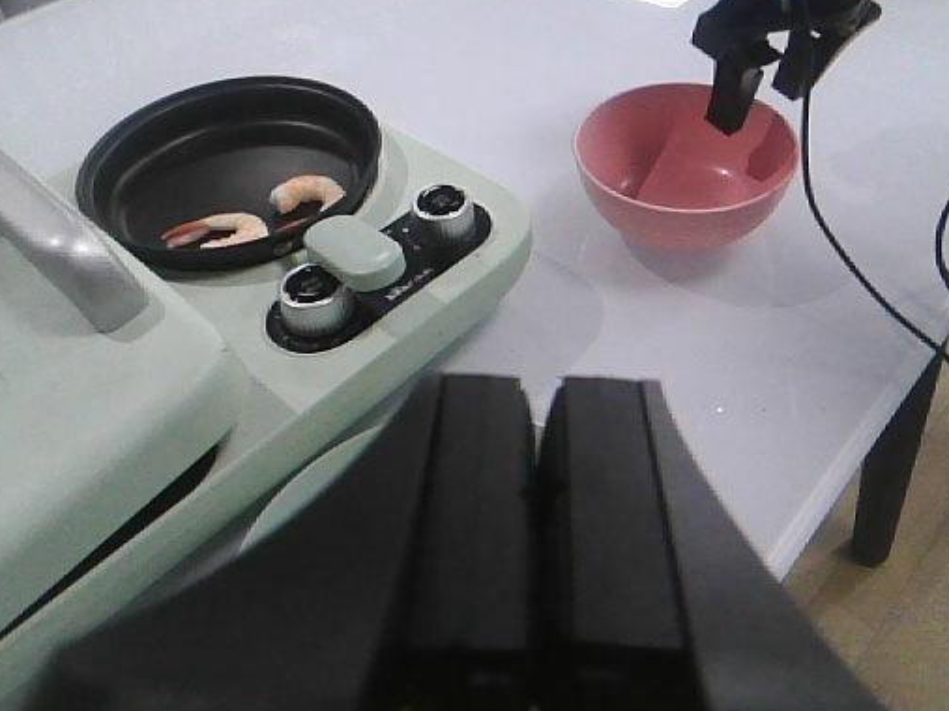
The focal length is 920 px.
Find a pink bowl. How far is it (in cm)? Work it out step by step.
Pixel: (680, 186)
Endpoints: (579, 167), (794, 167)
Size in the image = 794 - 579 = 215 px
True size: about 13.0 cm
Distance = focal length * true size / size in the image = 920 * 13.0 / 215 = 55.6 cm
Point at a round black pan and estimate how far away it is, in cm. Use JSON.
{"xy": [206, 152], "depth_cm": 57.3}
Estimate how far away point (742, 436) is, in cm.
46.1
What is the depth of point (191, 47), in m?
0.787
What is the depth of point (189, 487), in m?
0.378
